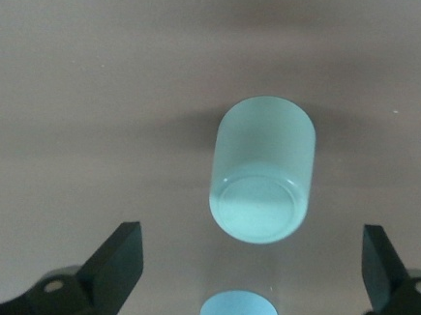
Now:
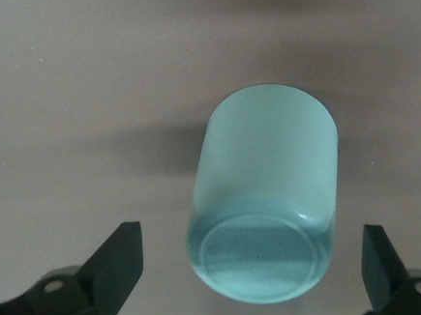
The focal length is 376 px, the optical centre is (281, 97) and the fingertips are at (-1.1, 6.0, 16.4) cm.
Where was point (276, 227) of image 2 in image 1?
[271, 186]
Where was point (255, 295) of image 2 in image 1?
[252, 235]
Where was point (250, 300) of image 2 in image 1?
[249, 239]
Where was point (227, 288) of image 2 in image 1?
[233, 228]
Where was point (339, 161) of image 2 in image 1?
[315, 160]
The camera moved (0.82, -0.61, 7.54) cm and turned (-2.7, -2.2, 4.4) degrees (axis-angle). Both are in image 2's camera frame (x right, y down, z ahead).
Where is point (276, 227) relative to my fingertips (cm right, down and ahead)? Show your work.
In image 1: (271, 186)
Lens distortion: small
Without the rotation = (271, 186) rotated by (2.7, 2.2, -4.4) degrees = (292, 167)
Parallax in y = 167 - 227 = -60 px
Pixels from centre = 167 - 97 = 70 px
Depth = (focal length * move down - pixels from centre * move ahead) / parallax = (376 * (-0.61) - 70 * 7.54) / (-60) = (-229.36 - 527.8) / (-60) = -757.16 / (-60) = 12.6 cm
Right of the camera = (x - centre x) * depth / focal length = (276 - 281) * 12.6 / 376 = -0.2 cm
Down from the camera = (y - centre y) * depth / focal length = (227 - 97) * 12.6 / 376 = 4.4 cm
From the fingertips = (right, down, depth) - fingertips = (-0.2, 4.4, 12.6) - (-1.1, 6.0, 16.4) = (0.9, -1.6, -3.8) cm
Is that point where the fingertips would close? no
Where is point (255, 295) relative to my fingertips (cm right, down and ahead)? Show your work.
In image 1: (252, 235)
Lens distortion: small
Without the rotation = (252, 235) rotated by (2.7, 2.2, -4.4) degrees = (277, 216)
Parallax in y = 216 - 295 = -79 px
Pixels from centre = 216 - 97 = 119 px
Depth = (focal length * move down - pixels from centre * move ahead) / parallax = (376 * (-0.61) - 119 * 7.54) / (-79) = (-229.36 - 897.26) / (-79) = -1126.62 / (-79) = 14.3 cm
Right of the camera = (x - centre x) * depth / focal length = (255 - 281) * 14.3 / 376 = -1.0 cm
Down from the camera = (y - centre y) * depth / focal length = (295 - 97) * 14.3 / 376 = 7.5 cm
From the fingertips = (right, down, depth) - fingertips = (-1.0, 7.5, 14.3) - (-1.1, 6.0, 16.4) = (0.1, 1.5, -2.1) cm
Is that point where the fingertips would close? maybe
